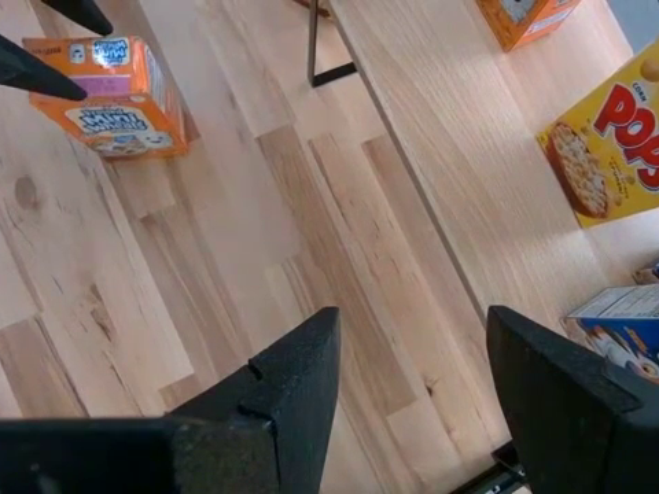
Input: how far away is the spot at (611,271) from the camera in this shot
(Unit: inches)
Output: The camera is 11.1 inches from the spot at (611,271).
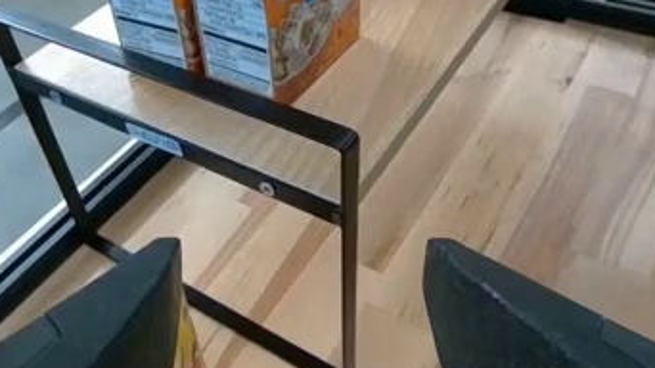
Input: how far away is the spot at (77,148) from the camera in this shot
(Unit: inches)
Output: The camera is 68.9 inches from the spot at (77,148).
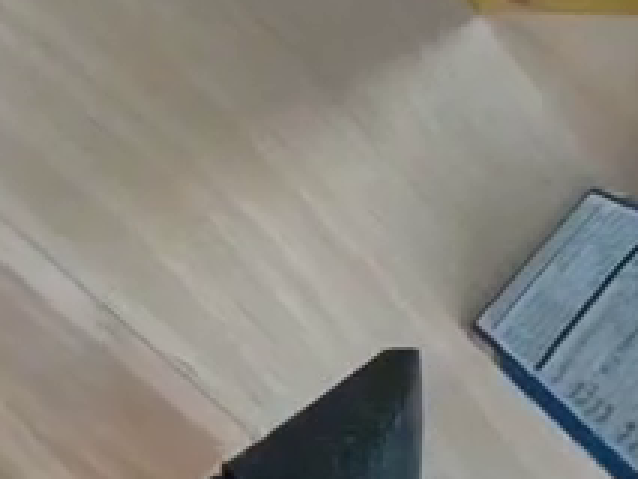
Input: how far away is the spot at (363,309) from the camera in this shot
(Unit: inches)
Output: The camera is 7.7 inches from the spot at (363,309).
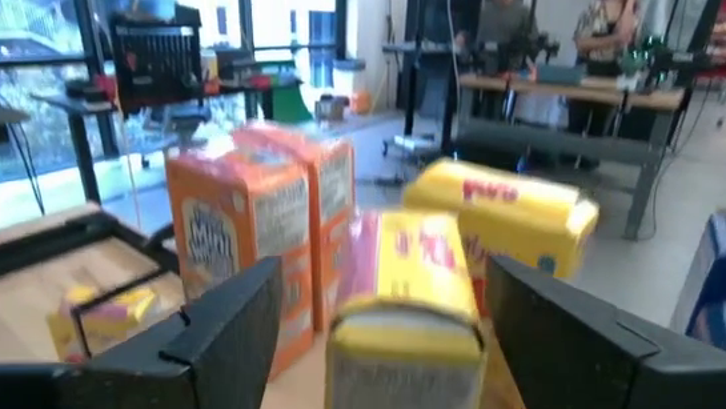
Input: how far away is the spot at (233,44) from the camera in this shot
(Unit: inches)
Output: The camera is 161.5 inches from the spot at (233,44).
